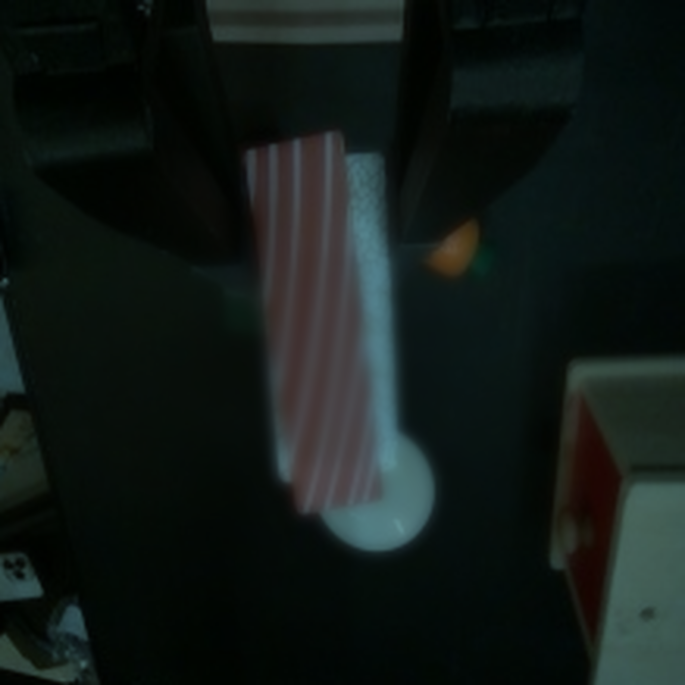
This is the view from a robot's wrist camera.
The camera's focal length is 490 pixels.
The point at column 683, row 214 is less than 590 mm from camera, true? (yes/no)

Yes.

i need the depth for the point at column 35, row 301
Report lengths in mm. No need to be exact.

397

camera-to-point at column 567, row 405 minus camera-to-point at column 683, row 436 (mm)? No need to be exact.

60

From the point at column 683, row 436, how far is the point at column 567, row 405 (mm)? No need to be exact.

76

